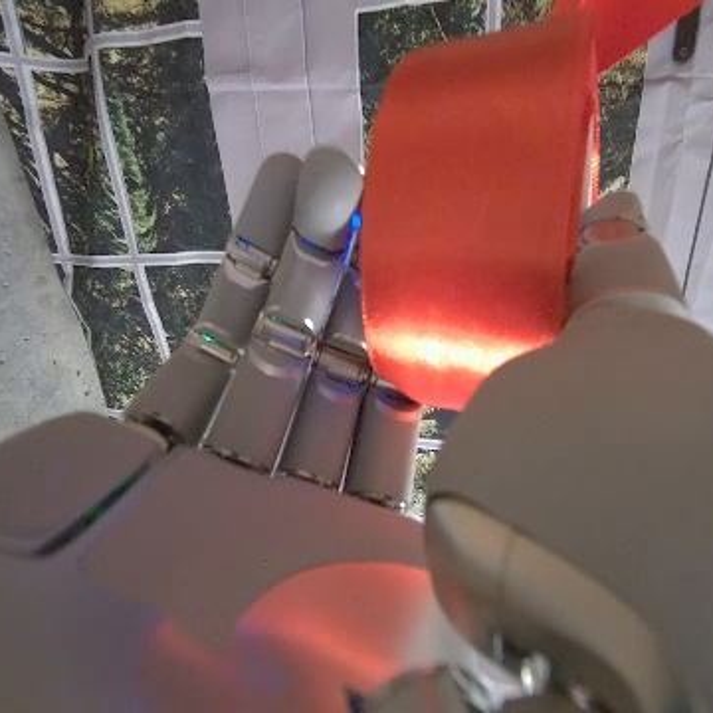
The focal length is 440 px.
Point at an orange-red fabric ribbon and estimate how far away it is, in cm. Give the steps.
Location: (480, 216)
Edges: (374, 122), (582, 211)
Span in the image = √((582 − 374)² + (211 − 122)²) = 226 px
Physical span ≈ 4.6 cm
Distance = focal length × physical span / span in the image = 440 × 4.6 / 226 = 9.0 cm
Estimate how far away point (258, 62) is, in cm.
41.7
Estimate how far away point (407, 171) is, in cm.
9.1
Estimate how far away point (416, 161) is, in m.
0.091
